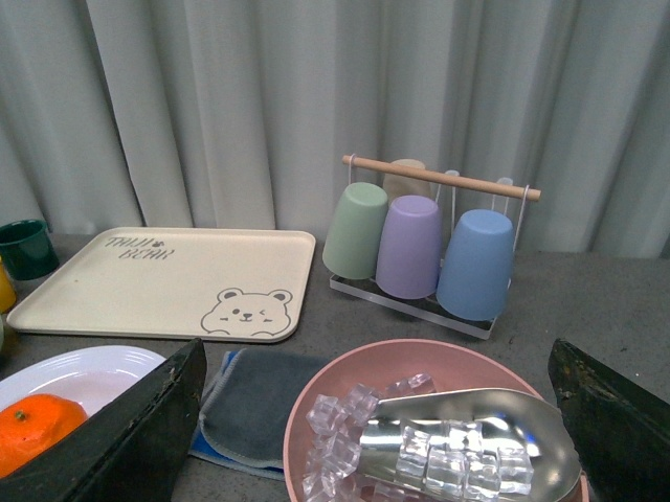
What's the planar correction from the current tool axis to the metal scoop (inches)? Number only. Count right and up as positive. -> [4.8, -7.0]
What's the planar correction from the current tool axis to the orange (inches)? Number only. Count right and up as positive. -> [-10.2, -8.9]
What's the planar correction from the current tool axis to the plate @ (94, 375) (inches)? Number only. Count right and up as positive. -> [-10.5, -10.3]
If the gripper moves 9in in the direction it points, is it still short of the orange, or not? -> no
